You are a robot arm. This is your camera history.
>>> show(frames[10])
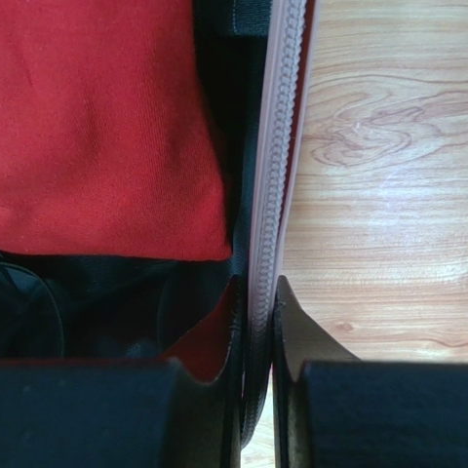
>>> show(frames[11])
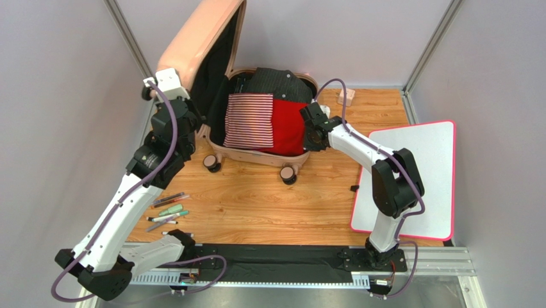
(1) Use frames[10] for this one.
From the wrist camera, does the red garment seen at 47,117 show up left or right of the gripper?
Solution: left
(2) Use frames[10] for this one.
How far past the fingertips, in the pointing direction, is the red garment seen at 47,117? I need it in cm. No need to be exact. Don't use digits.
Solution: three centimetres
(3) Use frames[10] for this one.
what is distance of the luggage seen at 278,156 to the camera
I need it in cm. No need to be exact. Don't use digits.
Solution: nine centimetres
